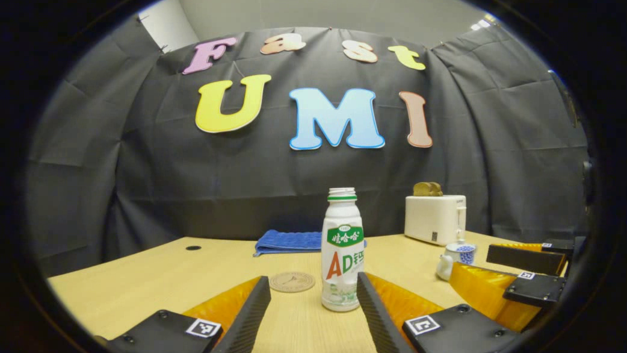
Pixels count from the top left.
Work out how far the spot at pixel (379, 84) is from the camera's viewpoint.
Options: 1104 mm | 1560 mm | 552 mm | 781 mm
781 mm
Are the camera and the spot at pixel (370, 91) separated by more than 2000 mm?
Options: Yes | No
No
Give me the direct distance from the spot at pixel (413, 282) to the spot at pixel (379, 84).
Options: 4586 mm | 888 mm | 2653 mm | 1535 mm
888 mm
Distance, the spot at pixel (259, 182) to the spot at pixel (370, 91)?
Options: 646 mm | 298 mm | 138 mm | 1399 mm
646 mm
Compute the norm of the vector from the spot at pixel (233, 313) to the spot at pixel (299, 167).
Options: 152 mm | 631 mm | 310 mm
631 mm
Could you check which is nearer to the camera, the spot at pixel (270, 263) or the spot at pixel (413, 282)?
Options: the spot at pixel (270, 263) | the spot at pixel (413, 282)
the spot at pixel (413, 282)
